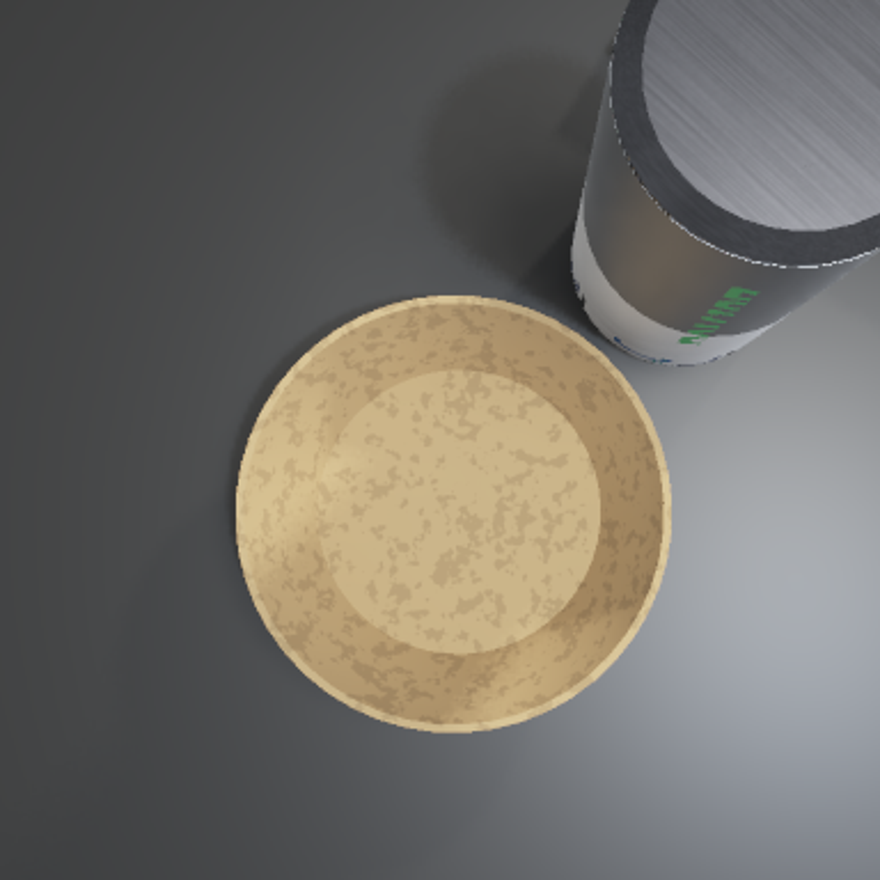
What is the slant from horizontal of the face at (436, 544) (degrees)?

~0 degrees

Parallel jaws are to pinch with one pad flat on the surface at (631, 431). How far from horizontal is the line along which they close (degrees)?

~27 degrees

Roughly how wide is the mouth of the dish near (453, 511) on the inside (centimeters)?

~9.5 centimetres

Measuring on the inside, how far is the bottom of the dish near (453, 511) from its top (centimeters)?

~2.4 centimetres

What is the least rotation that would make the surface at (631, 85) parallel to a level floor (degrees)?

~44 degrees

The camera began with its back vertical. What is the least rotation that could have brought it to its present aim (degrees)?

~85 degrees

